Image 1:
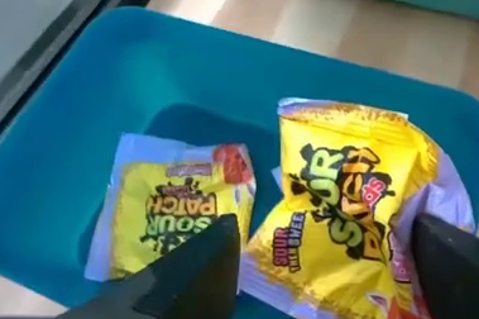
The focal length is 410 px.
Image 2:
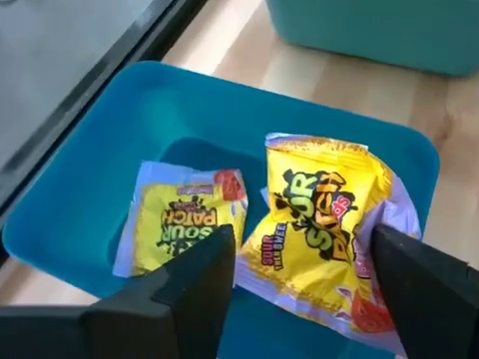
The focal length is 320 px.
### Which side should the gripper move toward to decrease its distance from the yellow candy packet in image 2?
right

